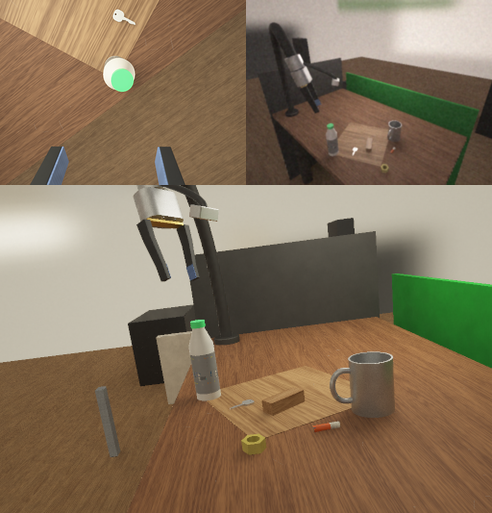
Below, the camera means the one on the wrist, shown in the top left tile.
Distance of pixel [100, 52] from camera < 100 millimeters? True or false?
False.
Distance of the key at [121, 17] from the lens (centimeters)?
I'd say 32.8 centimeters.
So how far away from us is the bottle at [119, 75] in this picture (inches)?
7.7 inches.
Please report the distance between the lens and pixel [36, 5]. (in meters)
Estimated at 0.309 meters.
